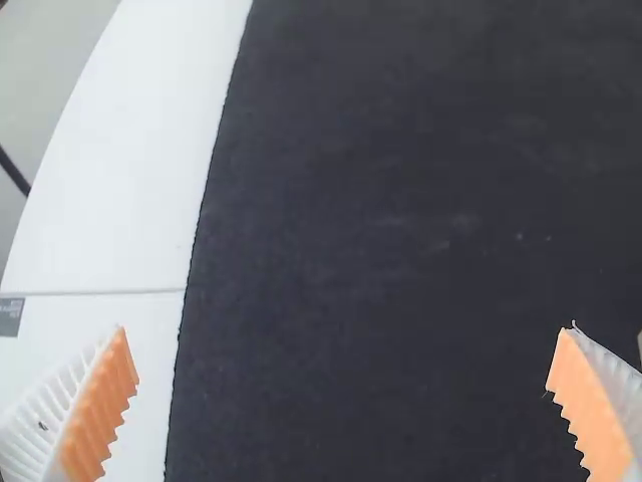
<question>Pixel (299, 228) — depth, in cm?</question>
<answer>48.2 centimeters</answer>
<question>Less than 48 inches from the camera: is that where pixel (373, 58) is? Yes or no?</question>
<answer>yes</answer>
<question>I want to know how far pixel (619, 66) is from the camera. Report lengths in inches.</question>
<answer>21.9 inches</answer>
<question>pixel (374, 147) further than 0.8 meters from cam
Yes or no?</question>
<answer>no</answer>
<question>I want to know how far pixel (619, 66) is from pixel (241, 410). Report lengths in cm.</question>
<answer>55.7 centimeters</answer>
